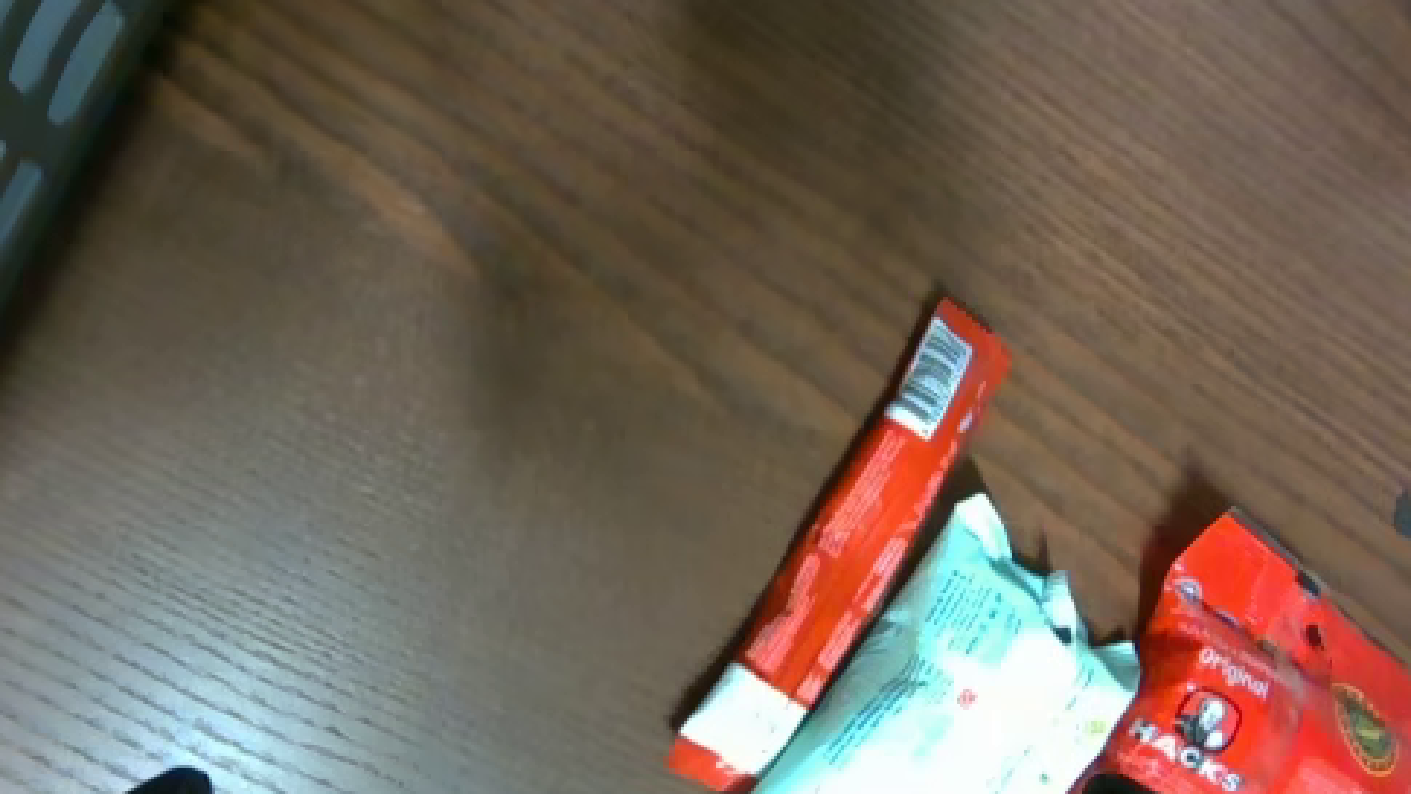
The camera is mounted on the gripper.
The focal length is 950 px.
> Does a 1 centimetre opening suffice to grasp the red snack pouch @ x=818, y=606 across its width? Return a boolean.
False
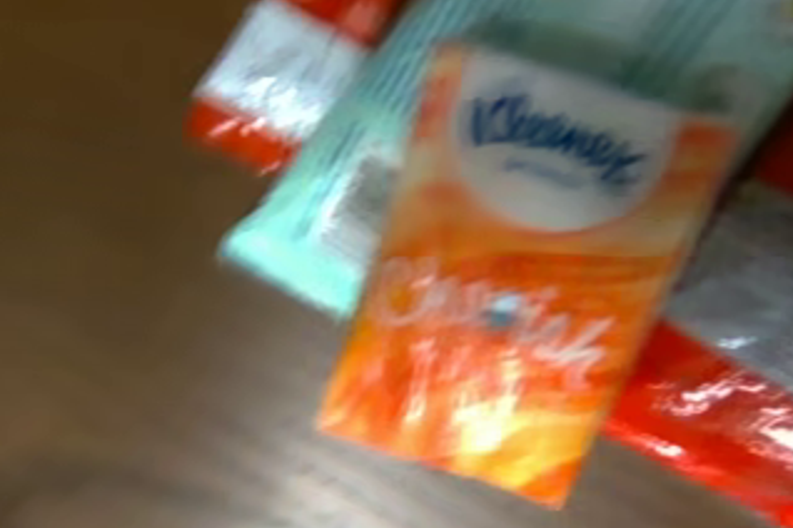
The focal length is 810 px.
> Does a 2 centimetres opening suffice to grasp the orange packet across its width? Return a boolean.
False
